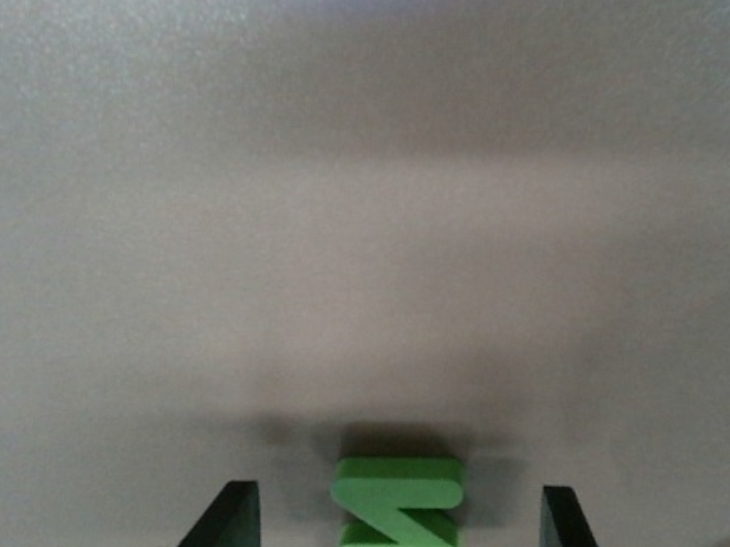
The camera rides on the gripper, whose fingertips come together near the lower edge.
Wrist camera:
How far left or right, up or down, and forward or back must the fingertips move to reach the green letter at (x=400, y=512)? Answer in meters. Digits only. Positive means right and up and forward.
[0.001, 0.007, -0.005]
